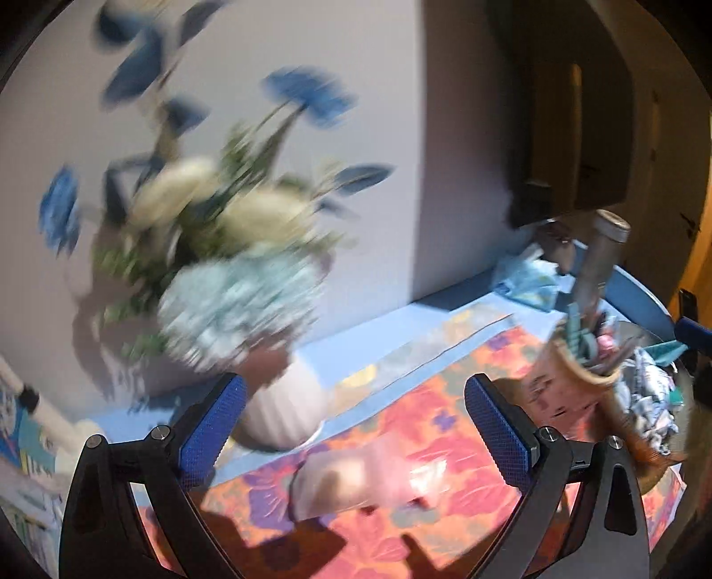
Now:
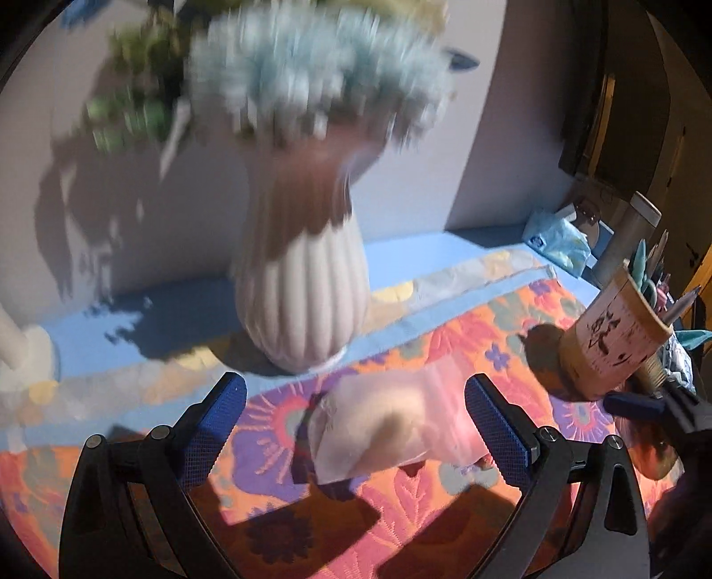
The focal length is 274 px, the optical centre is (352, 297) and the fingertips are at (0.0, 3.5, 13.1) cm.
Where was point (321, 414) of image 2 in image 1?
[300, 476]
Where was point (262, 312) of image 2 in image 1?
[251, 424]
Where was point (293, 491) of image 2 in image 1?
[288, 526]
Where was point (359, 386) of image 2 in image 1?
[323, 458]
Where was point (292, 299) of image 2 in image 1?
[265, 418]
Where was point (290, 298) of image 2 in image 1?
[264, 418]
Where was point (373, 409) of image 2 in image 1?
[333, 472]
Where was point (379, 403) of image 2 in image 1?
[337, 468]
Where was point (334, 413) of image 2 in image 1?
[308, 475]
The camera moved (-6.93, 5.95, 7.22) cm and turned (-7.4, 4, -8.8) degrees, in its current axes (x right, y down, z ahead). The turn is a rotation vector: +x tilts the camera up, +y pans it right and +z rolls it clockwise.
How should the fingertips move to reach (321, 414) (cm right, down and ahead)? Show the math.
Same point in image 1: (300, 476)
Lens distortion: too large to triangulate
Depth ≈ 14.9 cm
Right of the camera ≈ -1.9 cm
Down from the camera ≈ 6.8 cm
From the fingertips = (right, down, depth) - fingertips = (-1.9, 6.8, 14.9) - (0.0, 3.5, 13.1) = (-1.9, 3.3, 1.8) cm
Between the fingers? no
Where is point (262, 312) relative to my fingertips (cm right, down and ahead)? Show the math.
Same point in image 1: (251, 424)
Lens distortion: too large to triangulate
Depth ≈ 14.4 cm
Right of the camera ≈ -4.9 cm
Down from the camera ≈ 0.8 cm
From the fingertips = (right, down, depth) - fingertips = (-4.9, 0.8, 14.4) - (0.0, 3.5, 13.1) = (-4.9, -2.7, 1.3) cm
Between the fingers? no
